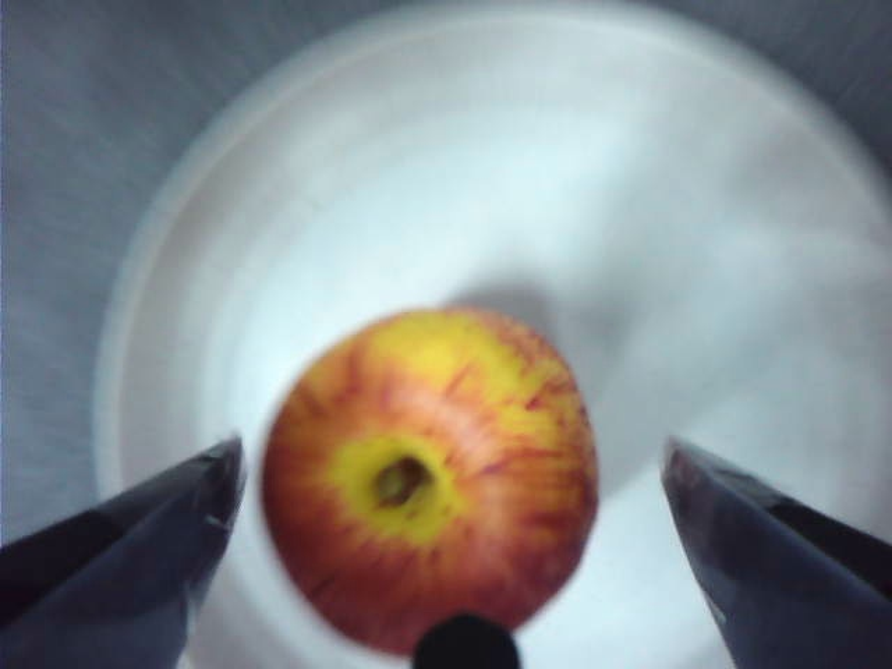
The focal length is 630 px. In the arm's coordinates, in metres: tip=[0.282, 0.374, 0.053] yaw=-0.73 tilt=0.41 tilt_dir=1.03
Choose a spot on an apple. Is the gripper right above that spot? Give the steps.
Apple: pixel (432, 467)
Spot straight below the gripper: (456, 454)
Gap right in the picture ≈ -0.002 m
Gap up in the picture ≈ 0.001 m
Picture right, in the arm's axes = (cos(yaw), sin(yaw)) = (cos(-0.73), sin(-0.73)) = (0.745, -0.667)
Picture up, in the arm's axes = (-sin(yaw), cos(yaw)) = (0.667, 0.745)
Move = gap right × picture right + gap up × picture up = -0.002 × (0.745, -0.667) + 0.001 × (0.667, 0.745) = (-0.001, 0.002) m
Target = tip + move = (0.282, 0.374) + (-0.001, 0.002) = (0.281, 0.376) m
Distance to move = √((-0.001)² + 0.002²) = 0.002 m
Lined up (within 0.02 m)? 0.002 < 0.02, so yes
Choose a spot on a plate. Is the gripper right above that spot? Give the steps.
Plate: pixel (595, 173)
Spot straight below the gripper: (456, 454)
Gap right in the picture ≈ 0.034 m
Gap up in the picture ≈ 0.069 m
Picture right, in the arm's axes = (cos(yaw), sin(yaw)) = (cos(-0.73), sin(-0.73)) = (0.745, -0.667)
Picture up, in the arm's axes = (-sin(yaw), cos(yaw)) = (0.667, 0.745)
Move = gap right × picture right + gap up × picture up = 0.034 × (0.745, -0.667) + 0.069 × (0.667, 0.745) = (0.071, 0.029) m
Target = tip + move = (0.282, 0.374) + (0.071, 0.029) = (0.353, 0.403) m
Distance to move = √(0.071² + 0.029²) = 0.077 m
Lined up (within 0.02 m)? 0.077 ≥ 0.02, so no
